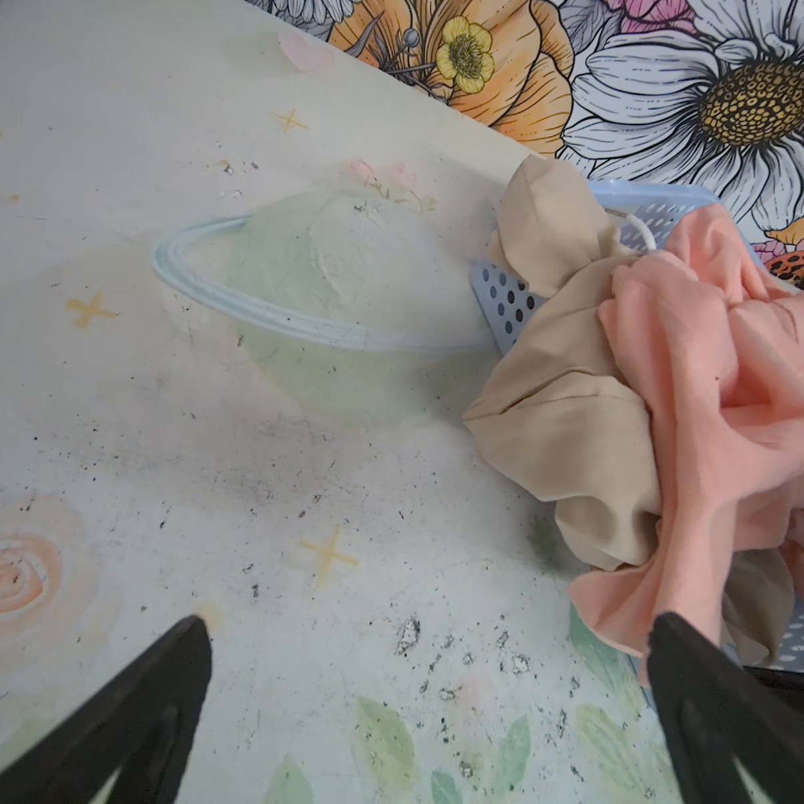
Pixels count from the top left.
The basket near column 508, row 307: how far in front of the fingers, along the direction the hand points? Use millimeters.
267 mm more.
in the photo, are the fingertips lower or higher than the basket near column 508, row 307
In the photo, the fingertips appear lower than the basket near column 508, row 307.
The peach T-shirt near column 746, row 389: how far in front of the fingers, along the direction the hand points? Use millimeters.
148 mm more.
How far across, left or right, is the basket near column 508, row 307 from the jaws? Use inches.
Around 2.4 in right.
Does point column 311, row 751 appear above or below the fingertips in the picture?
In the picture, point column 311, row 751 is below the fingertips.
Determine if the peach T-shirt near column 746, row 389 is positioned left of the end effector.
No
